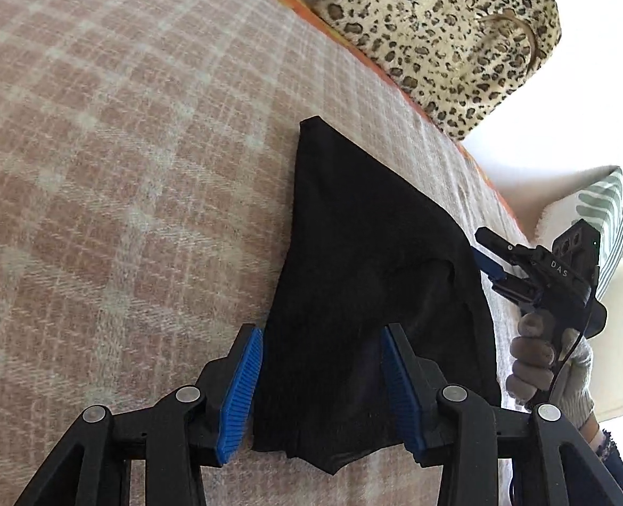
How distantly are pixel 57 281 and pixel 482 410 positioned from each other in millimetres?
163

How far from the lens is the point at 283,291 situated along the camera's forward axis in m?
0.173

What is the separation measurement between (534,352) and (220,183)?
1.078ft

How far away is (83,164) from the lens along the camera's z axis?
0.134 meters

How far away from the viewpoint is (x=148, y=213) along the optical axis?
15.3 cm

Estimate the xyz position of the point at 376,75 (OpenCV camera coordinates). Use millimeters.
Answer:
(90, -251, 408)

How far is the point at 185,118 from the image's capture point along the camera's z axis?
7.24 inches

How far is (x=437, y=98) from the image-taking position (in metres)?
0.481

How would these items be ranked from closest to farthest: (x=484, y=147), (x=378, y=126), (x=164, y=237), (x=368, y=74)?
(x=164, y=237)
(x=378, y=126)
(x=368, y=74)
(x=484, y=147)

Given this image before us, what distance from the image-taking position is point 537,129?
2.087 feet

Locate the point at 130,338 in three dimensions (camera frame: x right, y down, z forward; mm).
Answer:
(-82, 38, 128)

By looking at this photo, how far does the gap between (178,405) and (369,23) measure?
0.503 metres

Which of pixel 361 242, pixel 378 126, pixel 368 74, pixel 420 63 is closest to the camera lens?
pixel 361 242

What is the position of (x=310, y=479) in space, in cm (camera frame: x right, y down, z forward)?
(-0.2, 12.4, 14.9)

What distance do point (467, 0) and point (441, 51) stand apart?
0.107 m

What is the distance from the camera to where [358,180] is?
24.0cm

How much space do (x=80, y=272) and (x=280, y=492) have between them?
0.145 metres

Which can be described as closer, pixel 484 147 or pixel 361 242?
pixel 361 242

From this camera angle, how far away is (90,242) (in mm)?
128

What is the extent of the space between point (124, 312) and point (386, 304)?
0.517ft

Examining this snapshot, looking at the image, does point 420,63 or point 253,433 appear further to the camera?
point 420,63

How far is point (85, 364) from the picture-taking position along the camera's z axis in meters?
0.110

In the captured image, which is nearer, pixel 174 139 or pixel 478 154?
pixel 174 139
